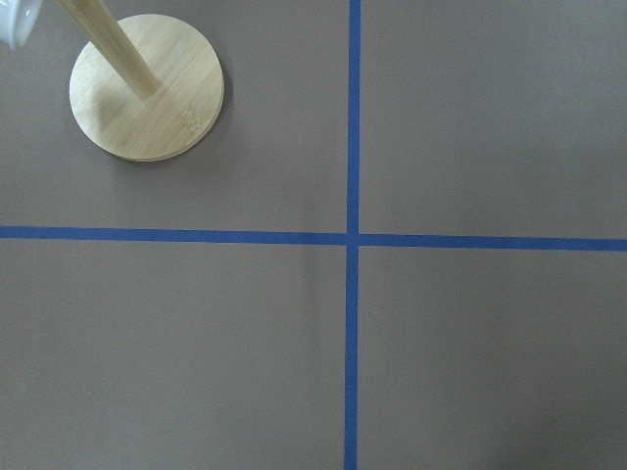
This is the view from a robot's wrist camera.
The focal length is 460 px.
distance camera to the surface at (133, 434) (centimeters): 35.8
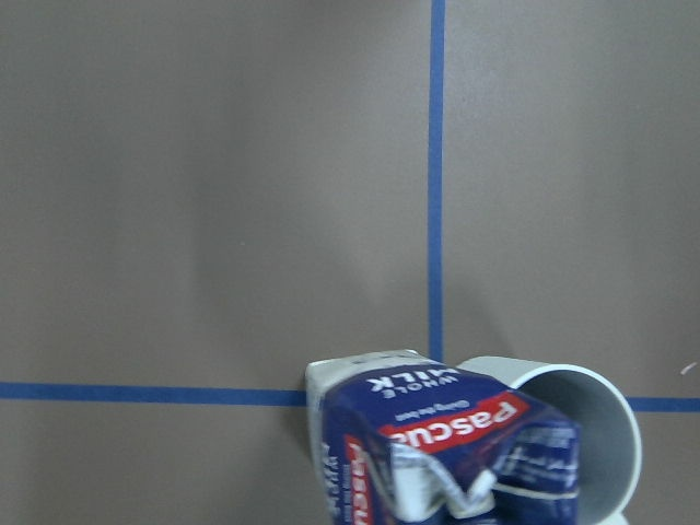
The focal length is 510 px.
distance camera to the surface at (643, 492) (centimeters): 35.3
